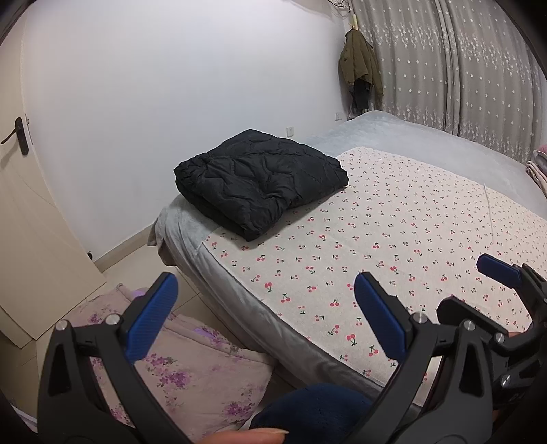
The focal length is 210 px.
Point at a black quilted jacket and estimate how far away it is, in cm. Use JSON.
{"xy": [262, 181], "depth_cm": 47.5}
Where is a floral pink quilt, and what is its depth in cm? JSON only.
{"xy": [178, 369], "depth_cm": 28.0}
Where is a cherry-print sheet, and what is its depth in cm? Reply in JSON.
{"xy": [393, 246], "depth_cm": 35.1}
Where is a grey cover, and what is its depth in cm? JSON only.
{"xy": [427, 143], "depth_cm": 81.9}
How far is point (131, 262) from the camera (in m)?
1.110
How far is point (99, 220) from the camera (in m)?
1.003
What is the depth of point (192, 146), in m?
1.290
